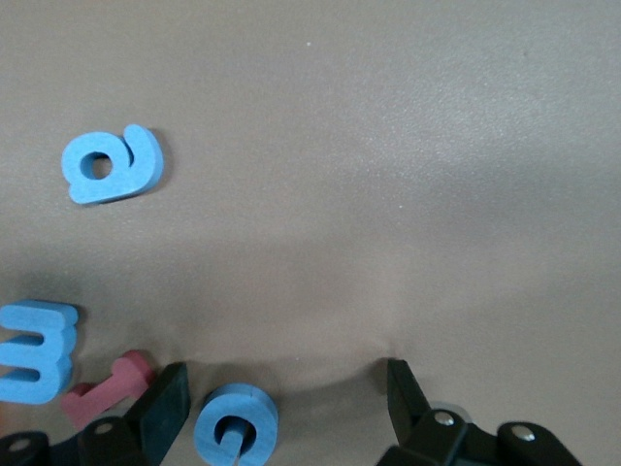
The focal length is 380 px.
Question: Estimate how far from the lens the red letter at [107, 383] is.
Answer: 13.9 centimetres

Question: Let me know the depth of the spot at pixel [259, 119].
Answer: 14.0 centimetres

Question: If I'm looking through this camera, how far away is the spot at pixel [291, 26]?
Answer: 13.8 centimetres

Question: What's the camera's distance to the spot at pixel [263, 338]?
Answer: 14.7 centimetres

Question: Can you tell if the spot at pixel [25, 424] is more than 6 centimetres away from the camera? (Y/N)
Answer: Y

Question: How far would I have to move to get from the red letter at [107, 383] to the spot at pixel [263, 338] in a straight line?
Answer: 6.0 centimetres

Question: How distant is the spot at pixel [420, 70] from the spot at pixel [259, 119]?
Answer: 6.4 centimetres

